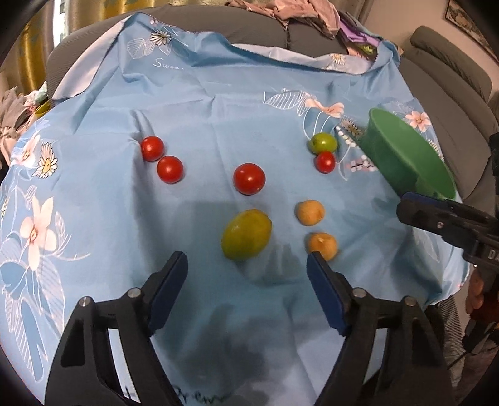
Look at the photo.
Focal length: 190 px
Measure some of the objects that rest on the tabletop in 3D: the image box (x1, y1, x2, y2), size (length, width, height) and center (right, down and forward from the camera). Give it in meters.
- green lime: [221, 209, 272, 261], [0.041, 0.030, 0.030], [-0.004, 0.029, 0.149] m
- small orange fruit: [296, 200, 325, 226], [0.026, 0.021, 0.022], [0.058, 0.012, 0.178] m
- red cherry tomato: [157, 156, 183, 184], [0.026, 0.021, 0.021], [-0.080, -0.031, 0.179] m
- red cherry tomato: [233, 163, 265, 196], [0.028, 0.024, 0.024], [-0.001, -0.020, 0.186] m

